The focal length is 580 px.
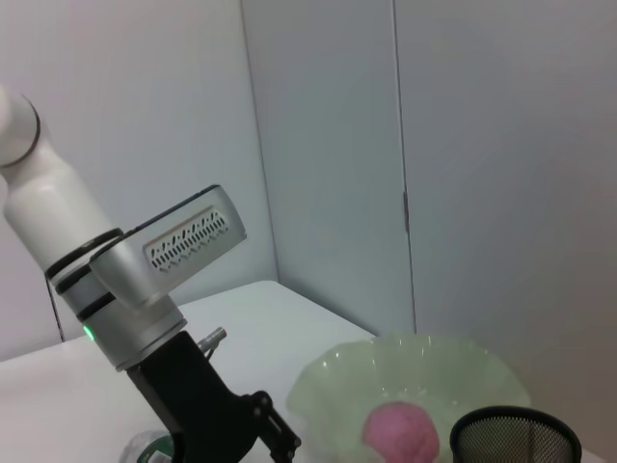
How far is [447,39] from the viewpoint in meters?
0.532

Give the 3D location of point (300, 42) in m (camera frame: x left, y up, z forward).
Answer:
(0.019, 0.248, 0.767)

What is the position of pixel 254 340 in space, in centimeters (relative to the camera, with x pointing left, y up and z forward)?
(8.3, -14.7, 79.9)

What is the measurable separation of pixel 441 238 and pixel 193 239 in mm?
312

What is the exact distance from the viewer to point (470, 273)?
0.583m

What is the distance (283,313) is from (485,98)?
0.473 metres

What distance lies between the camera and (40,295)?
0.850 meters

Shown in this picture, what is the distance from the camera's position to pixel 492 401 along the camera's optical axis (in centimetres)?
55.6

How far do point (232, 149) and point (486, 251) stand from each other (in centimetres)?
52.1

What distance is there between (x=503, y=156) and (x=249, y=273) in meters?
0.596

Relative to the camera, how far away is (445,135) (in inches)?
22.20

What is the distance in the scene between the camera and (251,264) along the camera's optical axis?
1.015 metres

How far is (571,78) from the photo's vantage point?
0.434 metres

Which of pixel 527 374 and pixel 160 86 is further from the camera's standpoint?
pixel 160 86

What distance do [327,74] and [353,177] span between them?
13.1 centimetres

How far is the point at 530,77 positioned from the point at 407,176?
192 mm

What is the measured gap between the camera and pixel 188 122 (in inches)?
35.76

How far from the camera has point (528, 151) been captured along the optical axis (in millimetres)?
484

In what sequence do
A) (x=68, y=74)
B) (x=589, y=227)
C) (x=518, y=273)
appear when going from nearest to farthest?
(x=589, y=227), (x=518, y=273), (x=68, y=74)

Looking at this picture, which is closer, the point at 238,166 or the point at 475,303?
the point at 475,303

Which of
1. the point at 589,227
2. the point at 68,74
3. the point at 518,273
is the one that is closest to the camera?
the point at 589,227

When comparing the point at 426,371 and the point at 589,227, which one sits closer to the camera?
the point at 589,227

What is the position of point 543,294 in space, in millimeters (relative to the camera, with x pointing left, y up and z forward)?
(-198, -54, 510)
